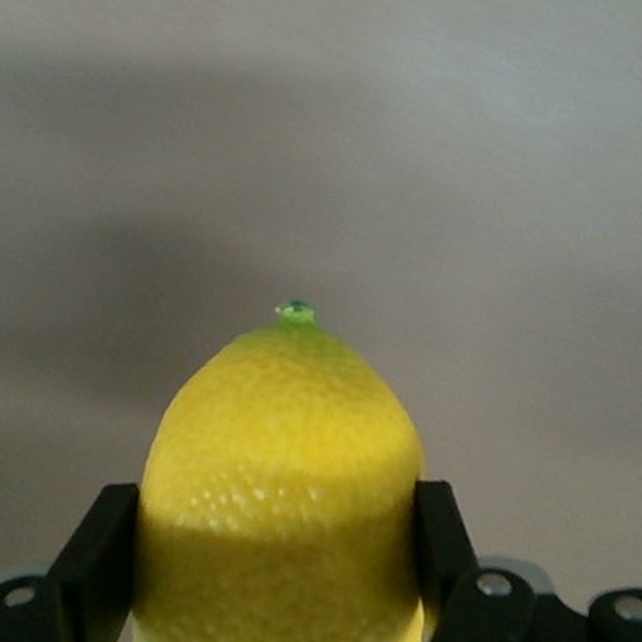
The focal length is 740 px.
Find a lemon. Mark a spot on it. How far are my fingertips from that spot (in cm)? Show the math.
Where the fingertips would meet: at (277, 509), depth ≈ 16.4 cm
Lemon: at (276, 585), depth ≈ 13.2 cm
Forward = object depth − fingertip depth = 13.2 − 16.4 = -3.2 cm
Right of the fingertips ≈ 0.2 cm
Down from the fingertips ≈ 0.2 cm
Straight-line distance = √(forward² + right² + down²) = √((-3.2)² + 0.2² + 0.2²) = 3.2 cm
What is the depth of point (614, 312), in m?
0.318
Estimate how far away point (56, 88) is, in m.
0.300
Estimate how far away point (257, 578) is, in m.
0.132
